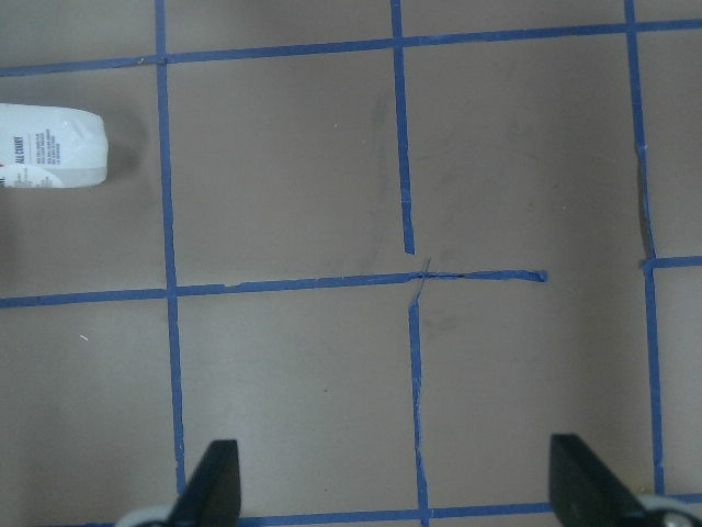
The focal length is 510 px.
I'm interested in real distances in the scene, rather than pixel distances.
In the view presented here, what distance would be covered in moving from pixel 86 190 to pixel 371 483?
16.43 inches

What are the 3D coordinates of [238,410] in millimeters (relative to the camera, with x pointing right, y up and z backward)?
(-116, -147, -519)

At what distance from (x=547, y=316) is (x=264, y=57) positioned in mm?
389

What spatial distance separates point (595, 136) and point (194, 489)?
51.7 centimetres

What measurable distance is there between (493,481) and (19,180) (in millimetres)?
531

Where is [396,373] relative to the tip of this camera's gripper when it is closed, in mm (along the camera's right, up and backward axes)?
(33, -52, -356)

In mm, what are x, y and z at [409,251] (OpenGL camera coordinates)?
(58, 14, -516)

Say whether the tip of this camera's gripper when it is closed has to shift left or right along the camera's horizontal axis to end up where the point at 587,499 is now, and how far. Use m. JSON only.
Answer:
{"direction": "right", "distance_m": 0.044}

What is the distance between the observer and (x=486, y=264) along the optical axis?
0.514 meters

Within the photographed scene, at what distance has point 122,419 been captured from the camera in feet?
1.710

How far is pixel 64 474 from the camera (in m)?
0.523

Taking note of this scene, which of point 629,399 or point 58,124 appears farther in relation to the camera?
point 629,399

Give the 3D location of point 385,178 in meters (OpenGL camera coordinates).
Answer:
(0.034, 0.088, -0.516)

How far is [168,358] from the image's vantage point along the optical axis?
520 millimetres

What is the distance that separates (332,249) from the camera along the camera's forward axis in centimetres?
51.7

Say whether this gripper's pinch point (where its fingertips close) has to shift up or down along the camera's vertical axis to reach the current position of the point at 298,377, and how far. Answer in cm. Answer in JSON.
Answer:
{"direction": "down", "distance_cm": 5.6}

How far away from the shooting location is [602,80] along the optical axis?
0.512 meters

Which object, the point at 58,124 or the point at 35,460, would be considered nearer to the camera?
the point at 58,124

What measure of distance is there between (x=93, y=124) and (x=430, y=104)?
0.324 m

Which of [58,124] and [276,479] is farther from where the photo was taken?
[276,479]

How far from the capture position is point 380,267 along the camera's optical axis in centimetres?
51.6

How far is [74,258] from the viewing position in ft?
1.711

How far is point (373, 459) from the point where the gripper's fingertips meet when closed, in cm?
38.3

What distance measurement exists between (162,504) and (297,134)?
0.403 m

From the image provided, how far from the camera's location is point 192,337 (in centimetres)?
52.0
